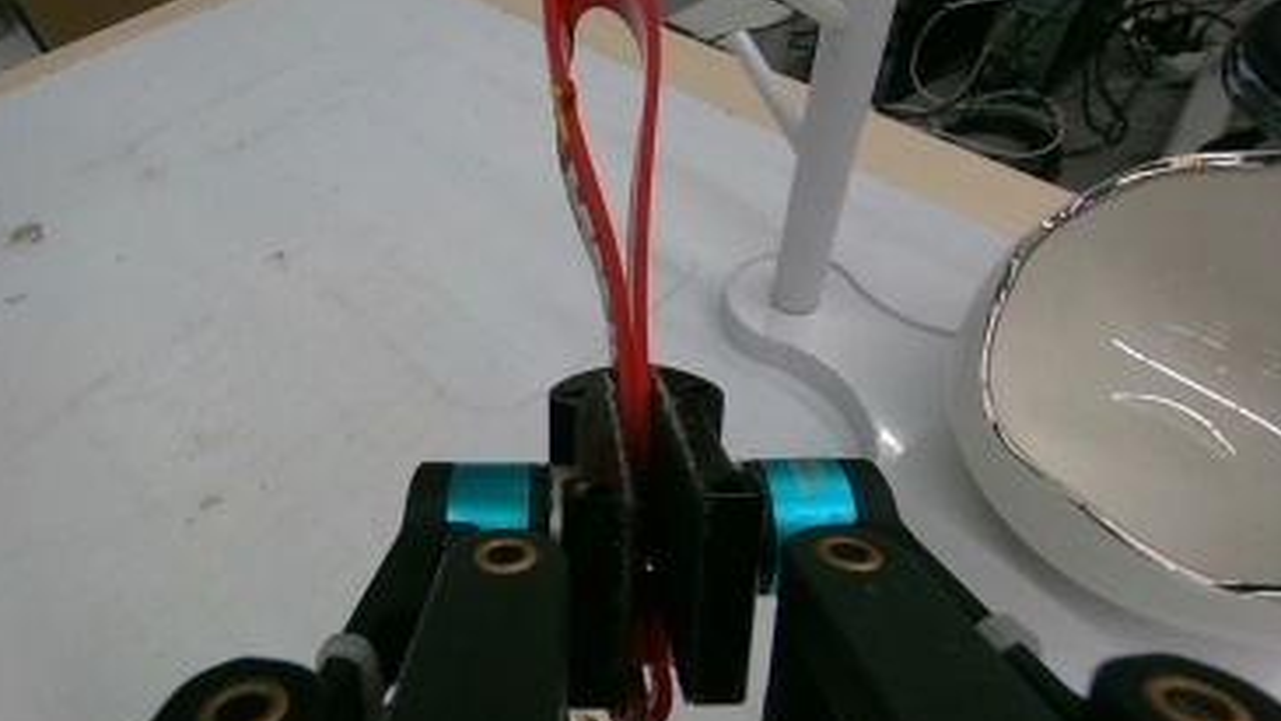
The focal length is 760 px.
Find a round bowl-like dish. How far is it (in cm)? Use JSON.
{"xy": [1125, 341], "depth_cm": 24.9}
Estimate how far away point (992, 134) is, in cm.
138.3
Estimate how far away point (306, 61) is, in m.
0.508
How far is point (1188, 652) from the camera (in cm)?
22.2
